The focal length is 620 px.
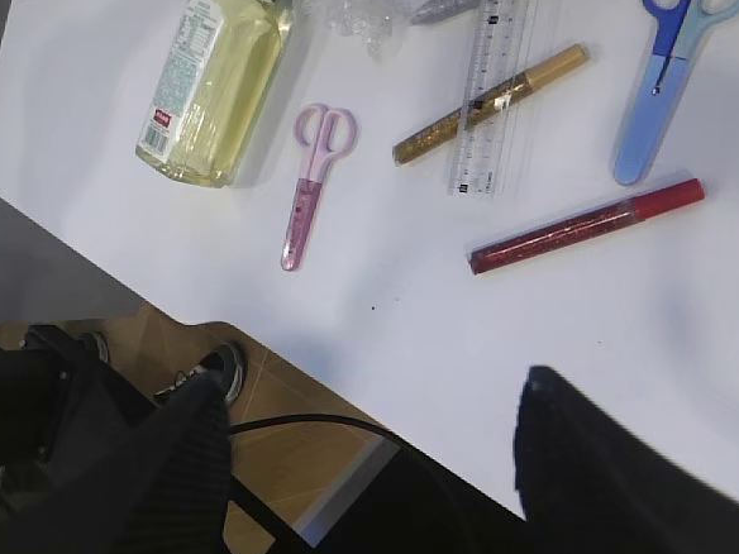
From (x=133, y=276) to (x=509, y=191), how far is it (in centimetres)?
36.0

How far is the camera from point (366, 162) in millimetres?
430

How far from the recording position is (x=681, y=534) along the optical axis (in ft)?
0.222

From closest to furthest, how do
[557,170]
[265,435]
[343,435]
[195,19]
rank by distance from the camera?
1. [557,170]
2. [195,19]
3. [343,435]
4. [265,435]

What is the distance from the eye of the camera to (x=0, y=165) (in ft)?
2.297

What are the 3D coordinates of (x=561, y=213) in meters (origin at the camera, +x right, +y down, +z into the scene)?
(0.110, -0.037, 0.356)

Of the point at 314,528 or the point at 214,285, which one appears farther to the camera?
the point at 314,528

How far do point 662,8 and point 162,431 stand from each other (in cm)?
34.1

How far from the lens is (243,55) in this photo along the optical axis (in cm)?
44.6

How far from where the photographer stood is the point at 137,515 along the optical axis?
0.078m

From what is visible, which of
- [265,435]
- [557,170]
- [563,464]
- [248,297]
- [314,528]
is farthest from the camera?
[265,435]

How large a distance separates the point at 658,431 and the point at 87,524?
0.319 metres

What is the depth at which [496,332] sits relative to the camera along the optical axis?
0.377 m

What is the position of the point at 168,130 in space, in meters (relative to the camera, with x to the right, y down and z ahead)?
(-0.145, -0.106, 0.449)

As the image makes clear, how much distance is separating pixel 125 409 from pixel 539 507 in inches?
19.35

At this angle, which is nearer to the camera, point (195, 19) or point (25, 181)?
point (195, 19)

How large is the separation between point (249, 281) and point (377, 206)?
0.425 feet

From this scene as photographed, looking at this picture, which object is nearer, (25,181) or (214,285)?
(214,285)

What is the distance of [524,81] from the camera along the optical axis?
0.357 meters

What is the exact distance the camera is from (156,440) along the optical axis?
91mm

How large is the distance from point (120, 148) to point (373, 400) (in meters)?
0.349

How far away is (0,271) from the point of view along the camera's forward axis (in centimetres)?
121.7

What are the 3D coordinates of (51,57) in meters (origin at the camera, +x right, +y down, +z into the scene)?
(-0.333, -0.230, 0.650)
